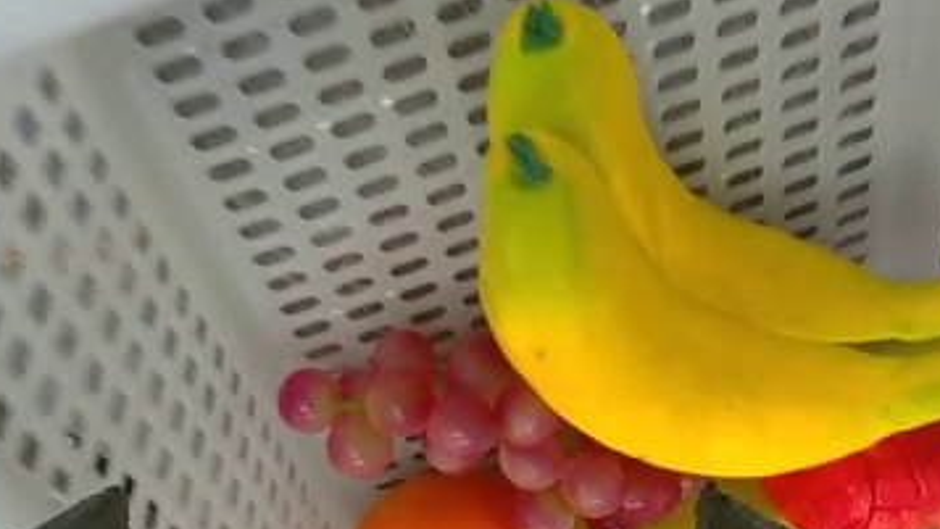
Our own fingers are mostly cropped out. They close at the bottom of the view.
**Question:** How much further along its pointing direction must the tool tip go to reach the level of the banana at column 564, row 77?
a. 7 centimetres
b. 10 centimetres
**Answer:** a. 7 centimetres

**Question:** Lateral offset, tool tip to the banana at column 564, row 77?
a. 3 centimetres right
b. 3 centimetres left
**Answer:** a. 3 centimetres right

